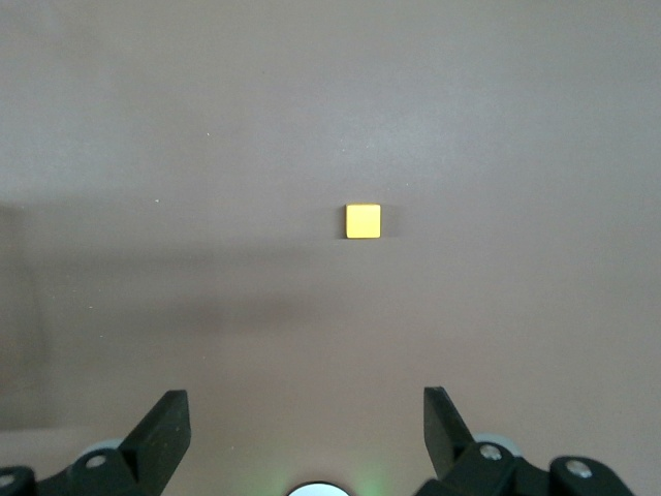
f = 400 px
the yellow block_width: 54mm
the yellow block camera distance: 635mm
